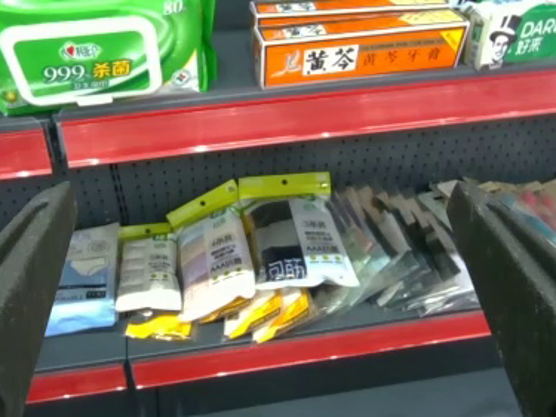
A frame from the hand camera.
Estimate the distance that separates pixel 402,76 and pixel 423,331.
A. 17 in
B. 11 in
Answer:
A.
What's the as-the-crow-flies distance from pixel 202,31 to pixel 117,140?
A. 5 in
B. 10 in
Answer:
A.
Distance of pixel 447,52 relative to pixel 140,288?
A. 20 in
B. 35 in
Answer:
A.
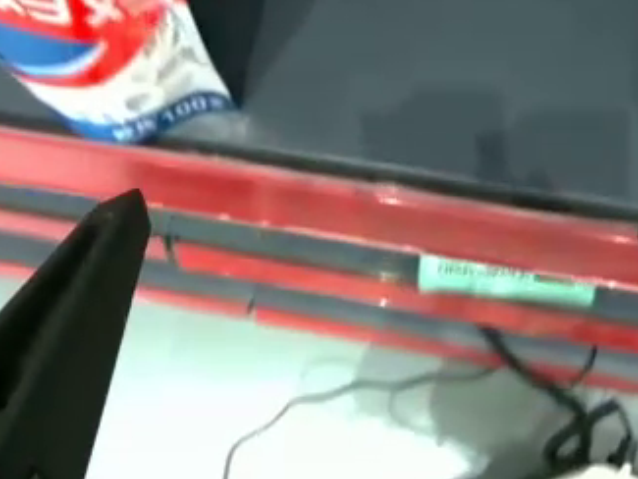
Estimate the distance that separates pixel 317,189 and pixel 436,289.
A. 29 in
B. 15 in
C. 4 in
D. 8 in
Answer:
B.
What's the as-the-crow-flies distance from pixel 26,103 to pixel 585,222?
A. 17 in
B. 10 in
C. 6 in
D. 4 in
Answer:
B.
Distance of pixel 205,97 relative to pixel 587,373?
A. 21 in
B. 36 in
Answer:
B.
